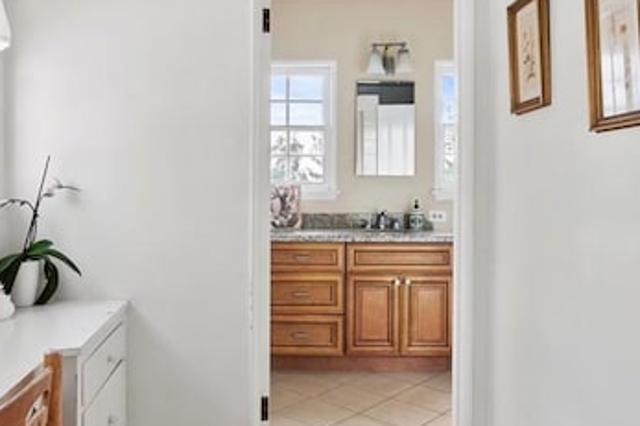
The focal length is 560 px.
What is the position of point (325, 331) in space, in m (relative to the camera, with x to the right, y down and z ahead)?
(0.02, 0.78, 3.76)

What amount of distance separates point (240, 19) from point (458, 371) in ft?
5.17

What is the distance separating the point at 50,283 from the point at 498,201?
5.48ft

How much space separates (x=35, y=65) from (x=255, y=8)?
2.85ft

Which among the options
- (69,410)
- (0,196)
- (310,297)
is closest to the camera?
(69,410)

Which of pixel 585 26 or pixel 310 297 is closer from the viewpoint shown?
pixel 585 26

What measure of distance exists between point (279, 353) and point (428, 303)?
1.04m

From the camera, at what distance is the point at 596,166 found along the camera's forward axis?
156 centimetres

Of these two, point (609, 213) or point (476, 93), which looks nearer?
point (609, 213)

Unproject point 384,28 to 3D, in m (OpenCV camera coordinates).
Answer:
(0.46, -1.39, 4.33)

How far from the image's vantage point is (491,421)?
221cm

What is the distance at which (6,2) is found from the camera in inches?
77.8

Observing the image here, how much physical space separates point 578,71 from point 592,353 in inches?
29.9

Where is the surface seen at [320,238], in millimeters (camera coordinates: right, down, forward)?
(-18, 169, 3715)

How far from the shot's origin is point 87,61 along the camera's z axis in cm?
203

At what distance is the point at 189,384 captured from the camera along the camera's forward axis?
210cm

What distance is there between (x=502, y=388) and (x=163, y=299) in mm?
1275

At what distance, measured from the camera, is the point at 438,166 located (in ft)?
14.3

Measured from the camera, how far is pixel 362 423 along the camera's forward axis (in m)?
3.05

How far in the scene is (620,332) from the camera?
57.8 inches

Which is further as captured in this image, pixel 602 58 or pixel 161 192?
pixel 161 192

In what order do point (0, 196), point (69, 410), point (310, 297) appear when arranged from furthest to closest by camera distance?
point (310, 297) → point (0, 196) → point (69, 410)

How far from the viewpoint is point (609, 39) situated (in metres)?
1.49
